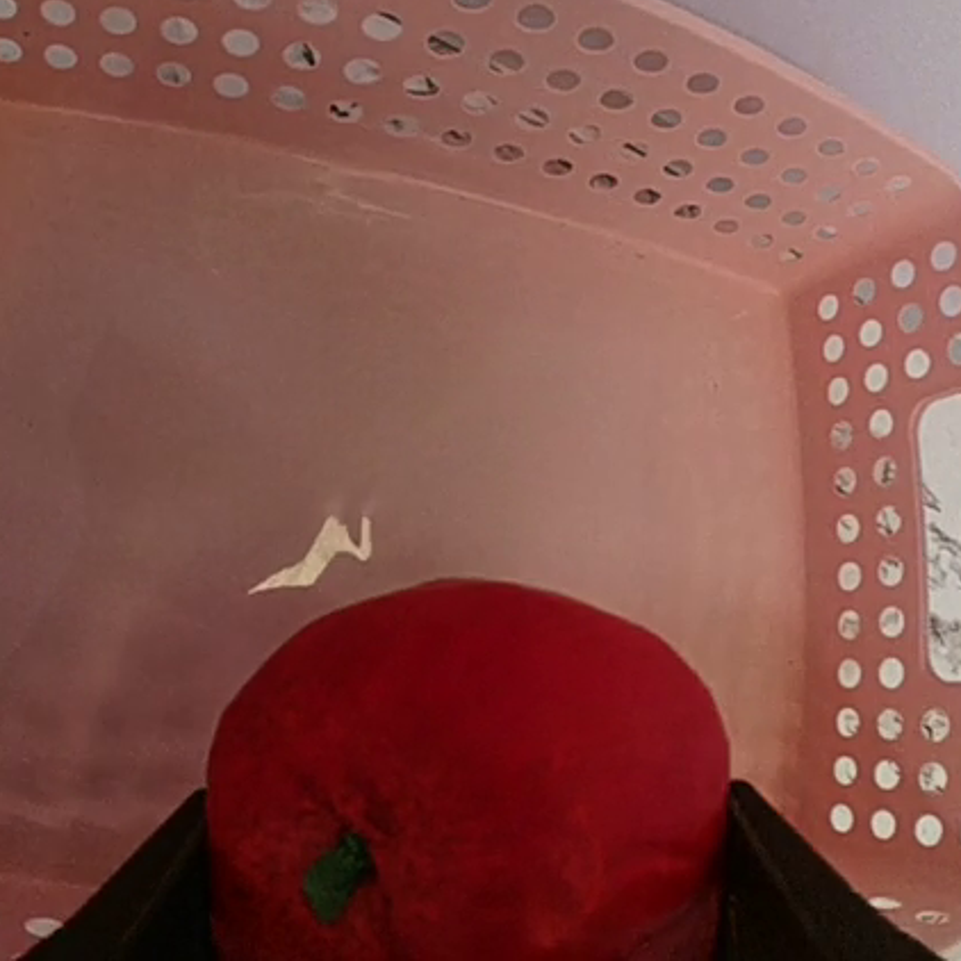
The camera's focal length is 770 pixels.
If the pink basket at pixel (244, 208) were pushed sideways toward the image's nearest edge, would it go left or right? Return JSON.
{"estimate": "left"}
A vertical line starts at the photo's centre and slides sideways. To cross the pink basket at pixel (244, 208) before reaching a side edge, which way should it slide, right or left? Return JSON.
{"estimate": "left"}
